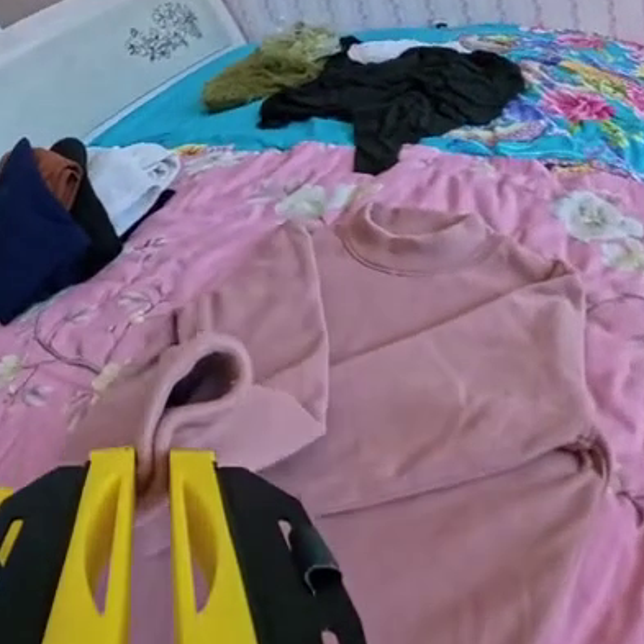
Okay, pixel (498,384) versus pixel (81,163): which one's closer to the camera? pixel (498,384)
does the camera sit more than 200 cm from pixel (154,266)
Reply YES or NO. NO
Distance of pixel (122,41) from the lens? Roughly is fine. 126 cm
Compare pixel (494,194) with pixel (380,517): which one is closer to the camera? pixel (380,517)
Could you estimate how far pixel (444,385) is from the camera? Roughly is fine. 37 cm
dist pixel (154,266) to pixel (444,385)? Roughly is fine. 43 cm
